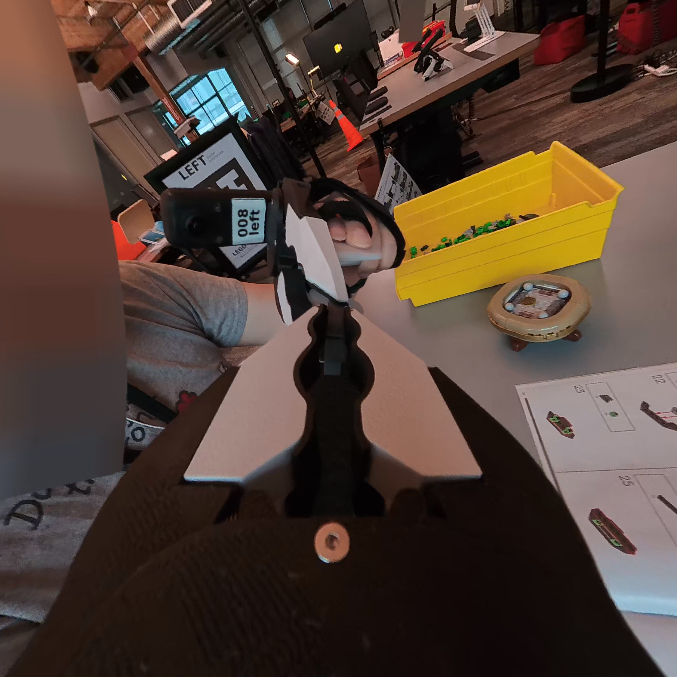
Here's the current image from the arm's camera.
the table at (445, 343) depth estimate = 0.44 meters
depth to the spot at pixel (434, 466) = 0.07 meters
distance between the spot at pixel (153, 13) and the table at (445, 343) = 7.52 meters
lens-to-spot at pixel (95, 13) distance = 4.43 meters
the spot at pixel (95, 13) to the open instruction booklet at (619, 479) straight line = 7.58 meters
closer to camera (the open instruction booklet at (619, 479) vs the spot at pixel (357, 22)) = The open instruction booklet at (619, 479)
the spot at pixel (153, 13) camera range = 4.78 meters
